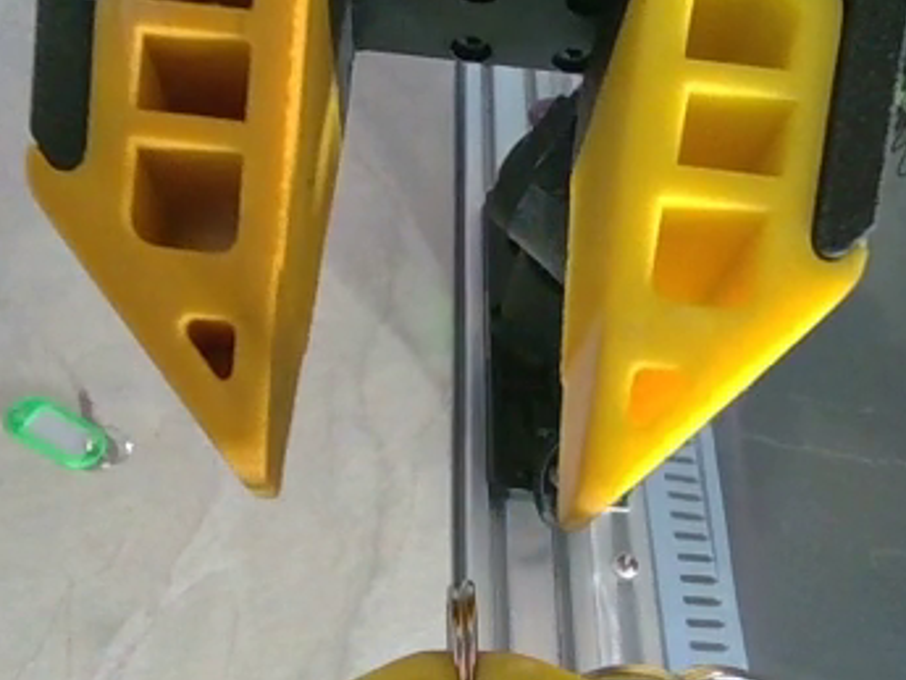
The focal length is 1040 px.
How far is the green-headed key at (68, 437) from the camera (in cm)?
47.3
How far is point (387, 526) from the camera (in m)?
0.474
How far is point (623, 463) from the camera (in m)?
0.103
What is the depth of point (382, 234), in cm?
58.0
